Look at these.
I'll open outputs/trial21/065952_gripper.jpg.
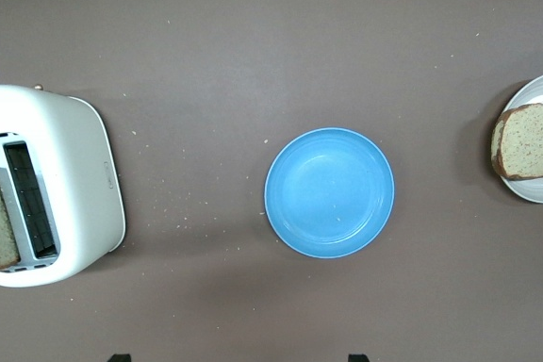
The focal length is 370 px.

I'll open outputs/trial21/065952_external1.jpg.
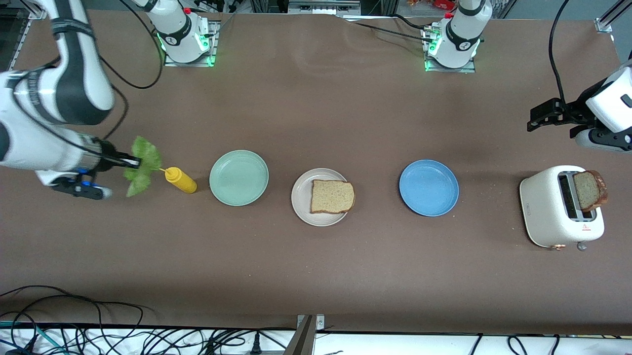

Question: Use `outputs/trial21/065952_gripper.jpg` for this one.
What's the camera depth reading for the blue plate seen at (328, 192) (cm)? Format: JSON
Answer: {"estimate_cm": 57.0}

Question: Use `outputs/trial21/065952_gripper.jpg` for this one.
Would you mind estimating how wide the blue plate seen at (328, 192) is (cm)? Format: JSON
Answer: {"estimate_cm": 20.0}

